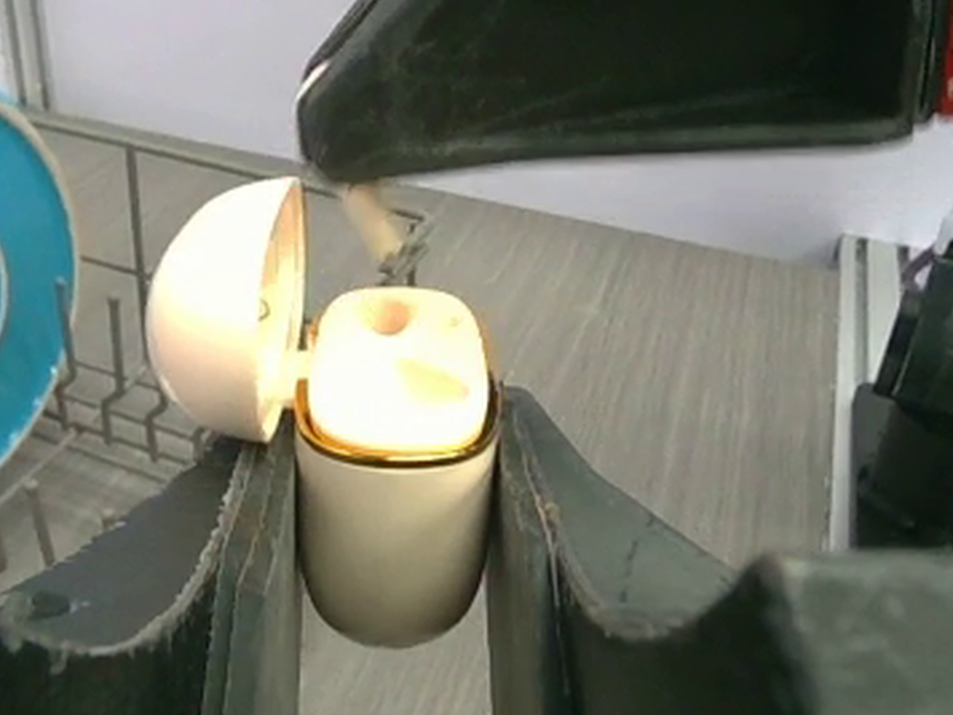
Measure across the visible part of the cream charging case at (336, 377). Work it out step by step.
Physical size: about 5.1 cm
Endpoints: (214, 202), (478, 580)
Size in the image = sqrt((478 - 214)^2 + (580 - 202)^2) = 461 px
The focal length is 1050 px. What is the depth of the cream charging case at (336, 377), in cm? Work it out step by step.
Depth = focal length * physical size / size in the image = 1050 * 5.1 / 461 = 11.6 cm
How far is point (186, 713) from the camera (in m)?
0.062
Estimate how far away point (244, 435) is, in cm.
11.3
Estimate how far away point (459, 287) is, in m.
0.700
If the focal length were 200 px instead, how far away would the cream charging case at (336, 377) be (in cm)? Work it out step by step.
Depth = focal length * physical size / size in the image = 200 * 5.1 / 461 = 2.2 cm
